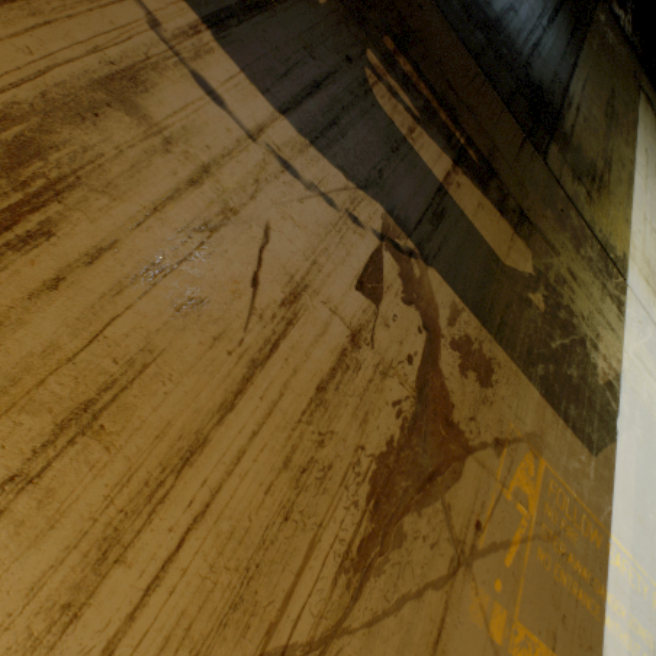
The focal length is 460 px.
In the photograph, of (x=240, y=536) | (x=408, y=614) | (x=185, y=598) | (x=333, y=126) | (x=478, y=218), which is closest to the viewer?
(x=185, y=598)

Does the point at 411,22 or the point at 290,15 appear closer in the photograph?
the point at 290,15

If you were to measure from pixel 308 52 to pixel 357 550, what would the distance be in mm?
2244

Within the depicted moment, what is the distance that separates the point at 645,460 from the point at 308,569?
2977mm

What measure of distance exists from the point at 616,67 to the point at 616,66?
51 mm

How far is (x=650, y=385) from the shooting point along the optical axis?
3800 mm

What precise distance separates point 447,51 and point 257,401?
2.93 m

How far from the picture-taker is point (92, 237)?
4.74ft

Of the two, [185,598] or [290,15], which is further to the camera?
[290,15]

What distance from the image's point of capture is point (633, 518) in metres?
3.01

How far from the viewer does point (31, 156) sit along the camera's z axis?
4.58ft

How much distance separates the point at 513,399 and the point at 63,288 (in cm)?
218

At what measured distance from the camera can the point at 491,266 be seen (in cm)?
276

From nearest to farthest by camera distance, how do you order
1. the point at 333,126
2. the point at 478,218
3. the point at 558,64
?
1. the point at 333,126
2. the point at 478,218
3. the point at 558,64

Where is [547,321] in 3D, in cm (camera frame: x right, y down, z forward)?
(148, -5, 301)

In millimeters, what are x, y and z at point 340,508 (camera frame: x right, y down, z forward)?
(53, 642, 1729)

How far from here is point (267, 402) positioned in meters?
1.66

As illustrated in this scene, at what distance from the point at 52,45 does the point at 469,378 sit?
7.11ft

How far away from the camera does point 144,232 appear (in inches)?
60.7

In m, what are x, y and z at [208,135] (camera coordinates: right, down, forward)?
(-0.46, -0.75, 1.77)

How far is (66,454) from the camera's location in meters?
1.29

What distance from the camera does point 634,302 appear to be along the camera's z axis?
410cm
